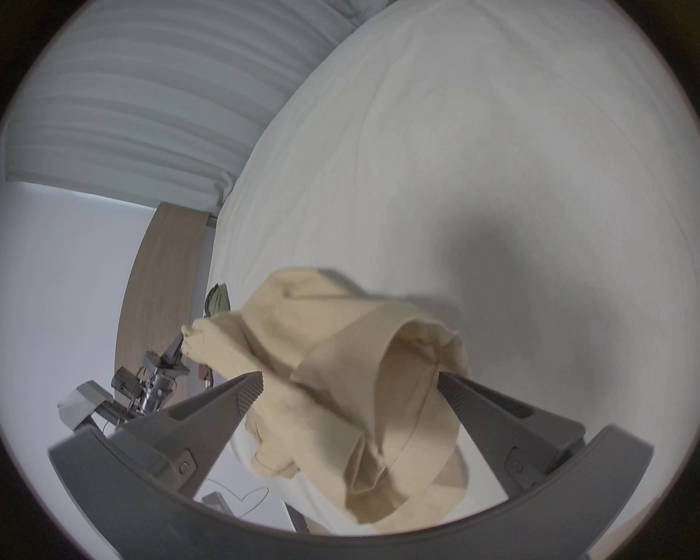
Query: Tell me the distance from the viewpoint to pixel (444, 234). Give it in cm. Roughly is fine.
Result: 12cm, roughly.
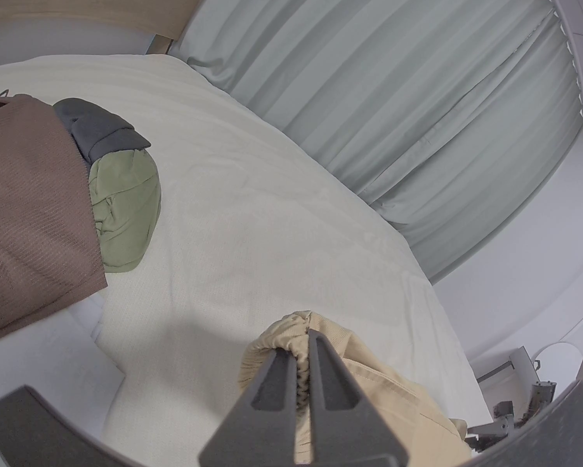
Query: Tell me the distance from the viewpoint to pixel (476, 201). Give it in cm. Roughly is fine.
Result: 123cm, roughly.
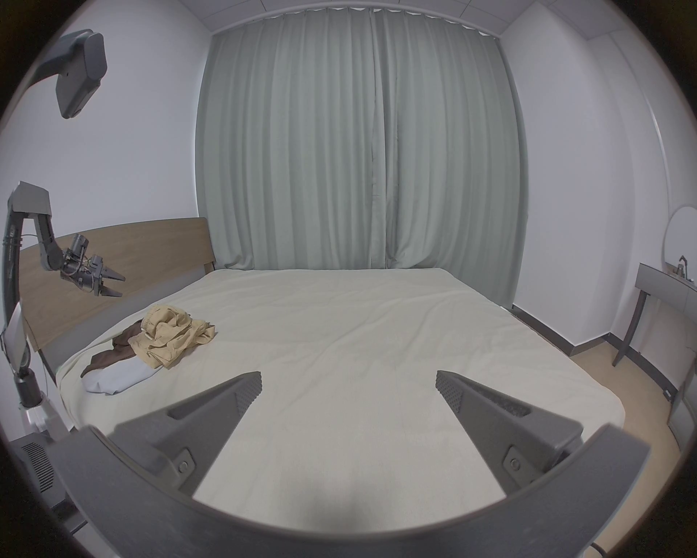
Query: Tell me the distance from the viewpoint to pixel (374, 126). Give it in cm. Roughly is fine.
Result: 112cm, roughly.
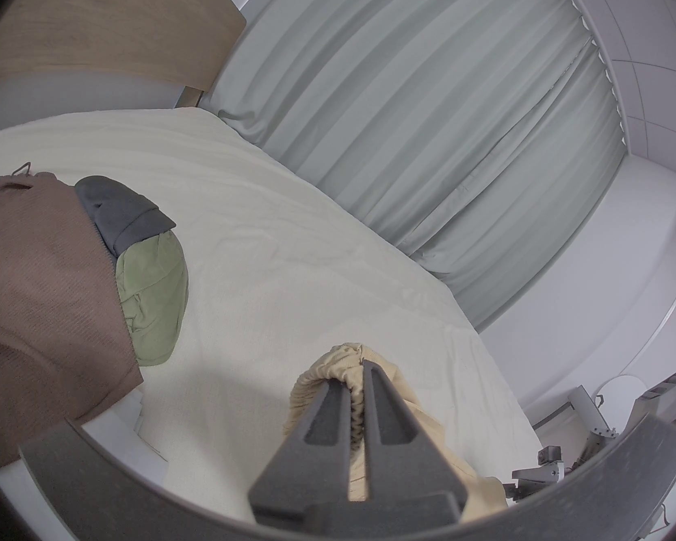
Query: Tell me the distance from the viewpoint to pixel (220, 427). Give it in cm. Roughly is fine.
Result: 16cm, roughly.
